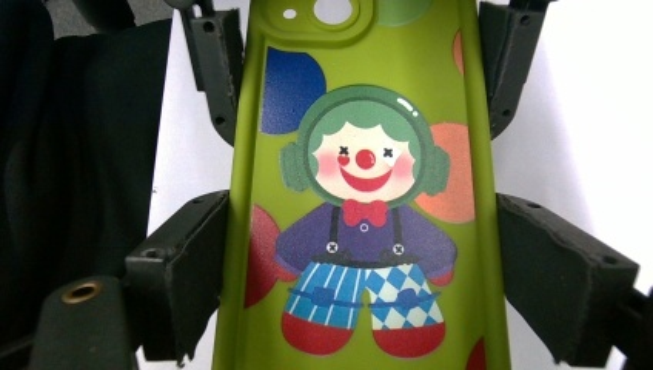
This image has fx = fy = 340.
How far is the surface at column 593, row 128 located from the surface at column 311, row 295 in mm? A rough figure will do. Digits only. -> 203
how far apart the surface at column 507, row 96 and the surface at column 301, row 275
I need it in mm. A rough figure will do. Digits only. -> 79
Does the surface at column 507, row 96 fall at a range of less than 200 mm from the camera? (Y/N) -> Y
